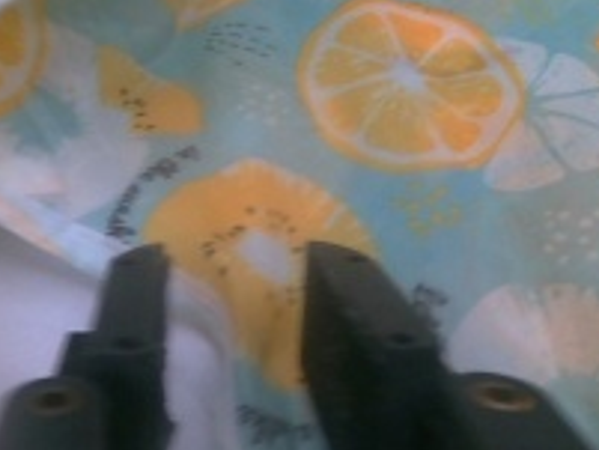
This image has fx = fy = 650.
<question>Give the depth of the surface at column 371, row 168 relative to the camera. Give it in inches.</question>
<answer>The surface at column 371, row 168 sits about 5.3 in away.</answer>
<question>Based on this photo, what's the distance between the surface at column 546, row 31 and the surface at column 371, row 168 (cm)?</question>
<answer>Looks like 5.2 cm.</answer>
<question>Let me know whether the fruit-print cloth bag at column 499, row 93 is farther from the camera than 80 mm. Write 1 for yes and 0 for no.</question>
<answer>1</answer>
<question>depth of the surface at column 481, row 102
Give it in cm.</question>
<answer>14.4 cm from the camera.</answer>
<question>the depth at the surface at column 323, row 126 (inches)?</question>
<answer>5.5 in.</answer>
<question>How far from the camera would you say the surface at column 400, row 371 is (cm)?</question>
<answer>It's 7.3 cm away.</answer>
